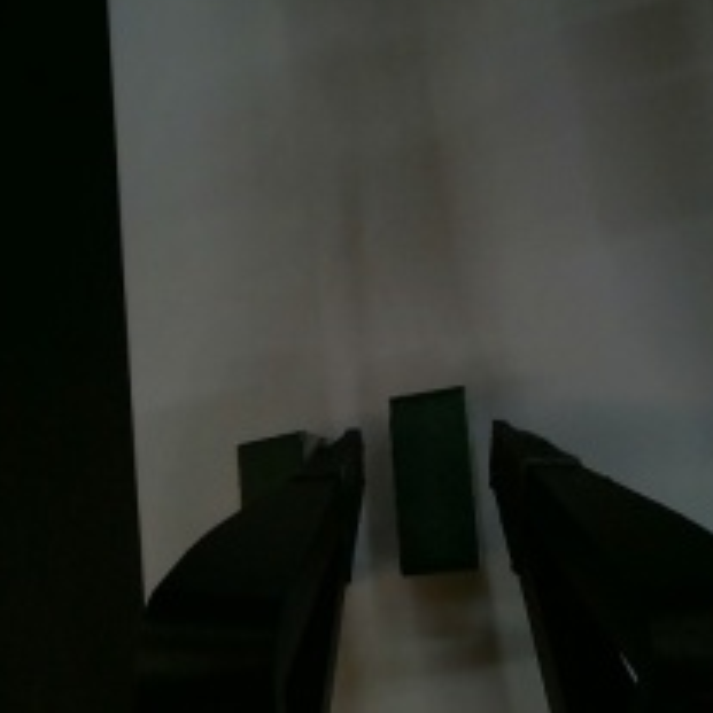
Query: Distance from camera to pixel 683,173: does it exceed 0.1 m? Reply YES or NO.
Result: YES
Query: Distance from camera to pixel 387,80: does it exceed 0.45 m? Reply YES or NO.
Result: NO
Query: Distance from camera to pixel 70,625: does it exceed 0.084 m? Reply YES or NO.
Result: YES
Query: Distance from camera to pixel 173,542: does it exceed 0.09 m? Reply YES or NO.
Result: YES
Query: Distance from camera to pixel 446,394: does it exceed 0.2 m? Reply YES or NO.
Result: NO
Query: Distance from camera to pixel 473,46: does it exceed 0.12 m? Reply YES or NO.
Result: YES
